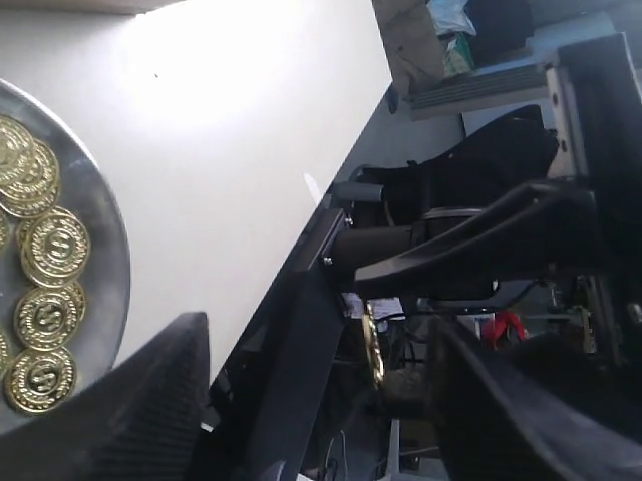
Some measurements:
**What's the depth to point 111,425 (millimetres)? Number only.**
69

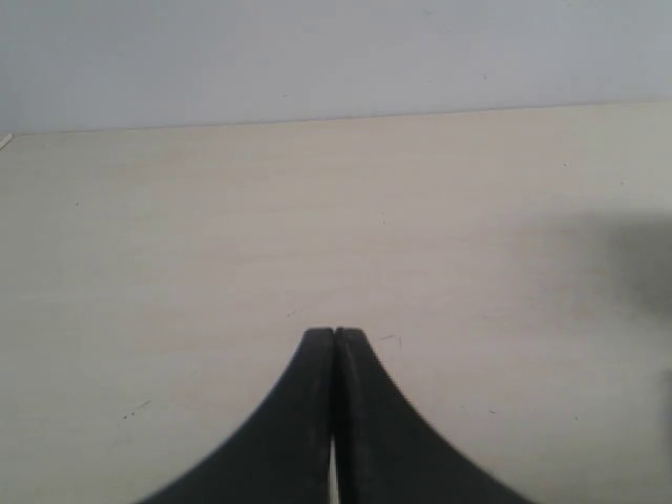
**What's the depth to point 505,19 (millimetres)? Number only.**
588

